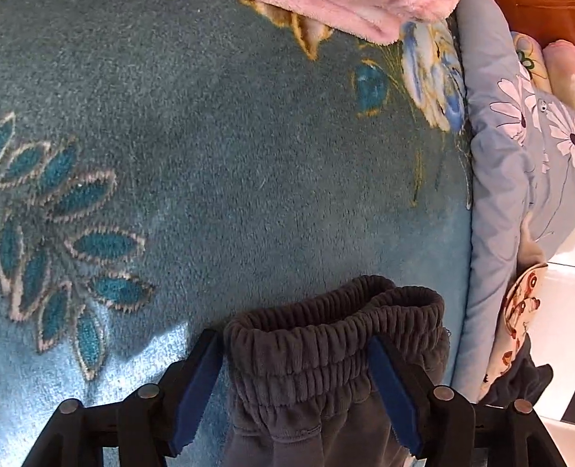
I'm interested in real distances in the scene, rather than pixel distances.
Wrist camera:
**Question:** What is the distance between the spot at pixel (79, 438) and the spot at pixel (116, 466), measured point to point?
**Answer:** around 6.6 cm

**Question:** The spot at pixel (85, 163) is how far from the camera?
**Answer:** around 7.7 cm

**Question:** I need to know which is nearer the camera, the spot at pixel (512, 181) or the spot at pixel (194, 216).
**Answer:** the spot at pixel (194, 216)

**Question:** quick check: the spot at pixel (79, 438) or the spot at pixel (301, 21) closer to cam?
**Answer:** the spot at pixel (79, 438)

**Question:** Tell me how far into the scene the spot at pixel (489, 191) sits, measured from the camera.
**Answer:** around 29.1 cm

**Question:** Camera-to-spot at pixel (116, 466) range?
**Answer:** around 7.9 cm

